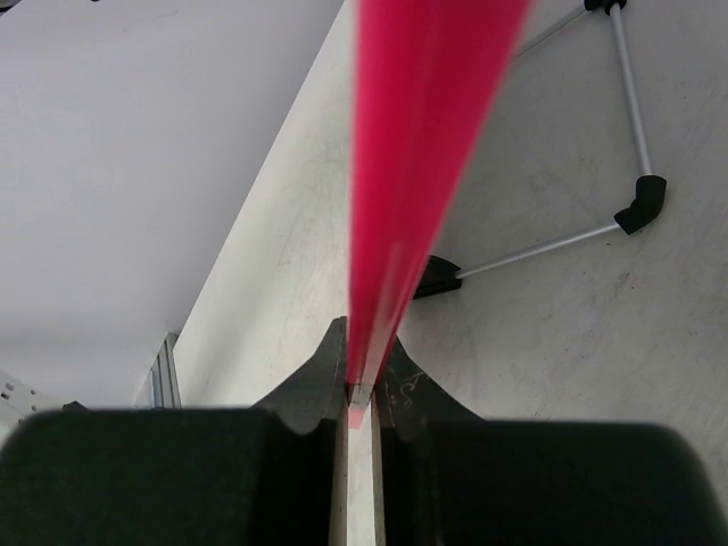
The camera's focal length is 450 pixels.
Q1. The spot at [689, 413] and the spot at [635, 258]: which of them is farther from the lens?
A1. The spot at [635, 258]

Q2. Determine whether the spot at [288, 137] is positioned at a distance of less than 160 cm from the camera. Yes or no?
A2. Yes

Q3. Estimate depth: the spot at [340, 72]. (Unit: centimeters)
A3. Approximately 55.9 cm

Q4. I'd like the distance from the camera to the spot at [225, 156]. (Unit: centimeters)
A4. Approximately 71.3 cm

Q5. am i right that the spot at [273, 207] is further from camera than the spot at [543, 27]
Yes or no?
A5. Yes

